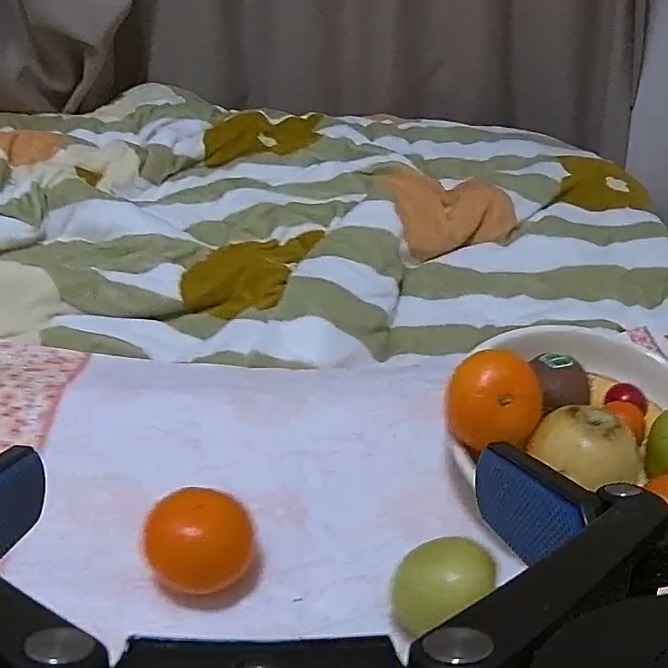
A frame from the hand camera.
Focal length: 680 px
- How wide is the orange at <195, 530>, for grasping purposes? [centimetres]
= 5.6
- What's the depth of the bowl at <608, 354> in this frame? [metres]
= 0.449
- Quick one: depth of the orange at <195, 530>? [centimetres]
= 32.1
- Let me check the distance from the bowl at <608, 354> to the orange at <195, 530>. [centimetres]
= 32.4
